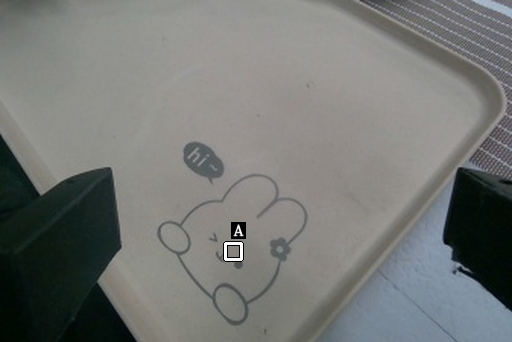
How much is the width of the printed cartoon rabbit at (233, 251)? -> 0.071 m.
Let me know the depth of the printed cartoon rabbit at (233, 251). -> 0.179 m.
